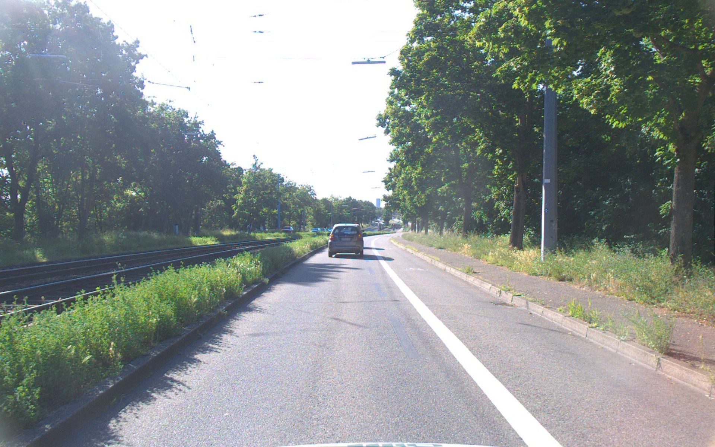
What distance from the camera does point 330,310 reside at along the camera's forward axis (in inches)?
411

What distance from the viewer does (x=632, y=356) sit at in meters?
7.39

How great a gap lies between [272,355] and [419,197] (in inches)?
1635

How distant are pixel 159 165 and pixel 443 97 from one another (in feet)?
124

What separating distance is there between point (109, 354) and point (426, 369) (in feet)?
10.4

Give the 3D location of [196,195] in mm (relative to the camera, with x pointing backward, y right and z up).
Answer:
(-59547, -16533, 2339)

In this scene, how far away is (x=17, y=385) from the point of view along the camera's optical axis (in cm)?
421

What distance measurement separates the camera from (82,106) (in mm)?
36856

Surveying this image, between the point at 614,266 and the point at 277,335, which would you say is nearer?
the point at 277,335

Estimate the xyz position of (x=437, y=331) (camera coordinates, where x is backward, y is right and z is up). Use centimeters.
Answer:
(-858, 106, -152)

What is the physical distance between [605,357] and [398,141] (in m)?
28.0

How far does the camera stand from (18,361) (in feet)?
14.7

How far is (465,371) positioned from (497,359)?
2.60 ft

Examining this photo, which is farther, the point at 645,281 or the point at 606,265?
the point at 606,265

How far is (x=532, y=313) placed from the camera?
427 inches

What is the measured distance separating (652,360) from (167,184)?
5496cm

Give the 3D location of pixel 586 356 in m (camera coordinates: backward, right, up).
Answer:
(-7.28, 2.70, -1.58)

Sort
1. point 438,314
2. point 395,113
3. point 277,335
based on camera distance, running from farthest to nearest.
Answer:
point 395,113 → point 438,314 → point 277,335

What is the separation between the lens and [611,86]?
9551mm

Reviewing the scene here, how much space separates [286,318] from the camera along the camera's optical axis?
9.63 metres

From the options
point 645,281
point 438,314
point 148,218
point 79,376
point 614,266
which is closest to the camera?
point 79,376

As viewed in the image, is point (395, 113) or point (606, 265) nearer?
point (606, 265)

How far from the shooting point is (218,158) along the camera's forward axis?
199 ft
